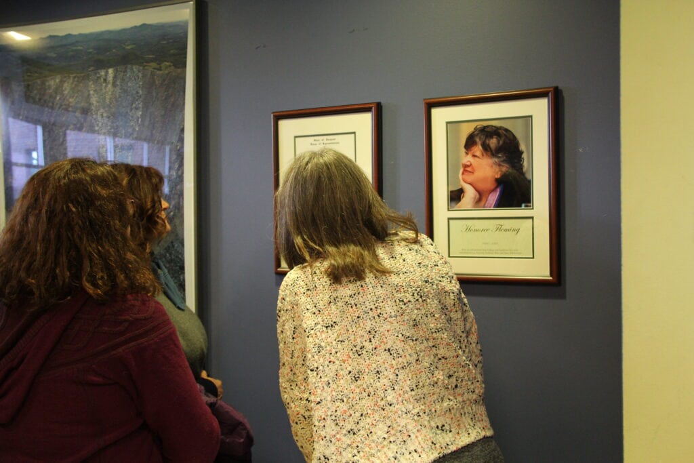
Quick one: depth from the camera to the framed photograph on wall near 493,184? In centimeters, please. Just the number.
175

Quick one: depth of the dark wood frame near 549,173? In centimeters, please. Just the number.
171

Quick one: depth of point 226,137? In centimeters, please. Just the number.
199

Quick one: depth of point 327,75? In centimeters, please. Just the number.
190

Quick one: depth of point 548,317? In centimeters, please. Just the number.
174

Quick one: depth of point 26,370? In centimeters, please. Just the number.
121

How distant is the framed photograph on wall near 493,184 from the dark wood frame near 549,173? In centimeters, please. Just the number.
13

